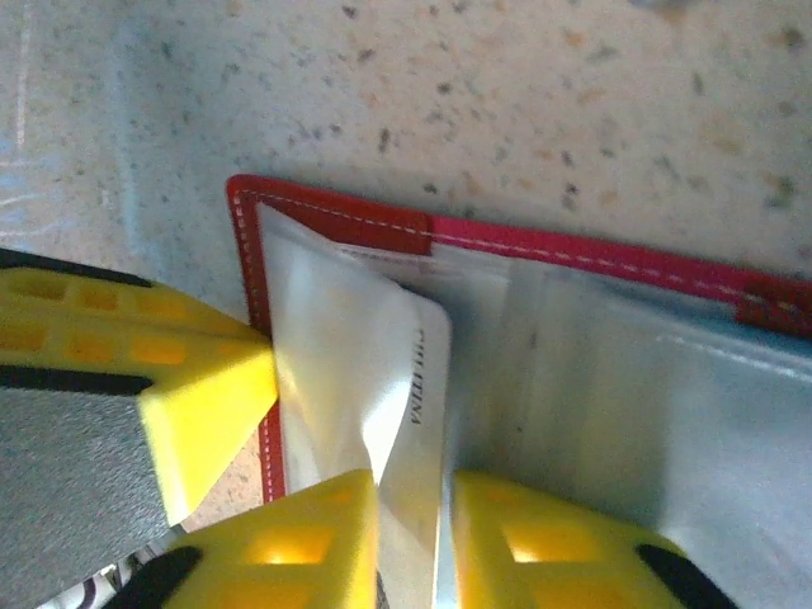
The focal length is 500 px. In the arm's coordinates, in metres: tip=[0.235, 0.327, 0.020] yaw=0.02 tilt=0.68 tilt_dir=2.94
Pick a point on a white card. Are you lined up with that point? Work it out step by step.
White card: at (406, 430)
Where the gripper would land, going straight down: (415, 494)
Gap right in the image ≈ -0.001 m
Gap up in the image ≈ 0.014 m
Image right, in the arm's axes = (cos(yaw), sin(yaw)) = (cos(0.02), sin(0.02)) = (1.000, 0.020)
Image up, in the arm's axes = (-sin(yaw), cos(yaw)) = (-0.020, 1.000)
Move = gap right × image right + gap up × image up = -0.001 × (1.000, 0.020) + 0.014 × (-0.020, 1.000) = (-0.001, 0.014) m
Goal = tip + move = (0.235, 0.327) + (-0.001, 0.014) = (0.234, 0.341) m
Length of the move = √((-0.001)² + 0.014²) = 0.014 m
Lined up (within 0.02 m)? 0.014 < 0.02, so yes
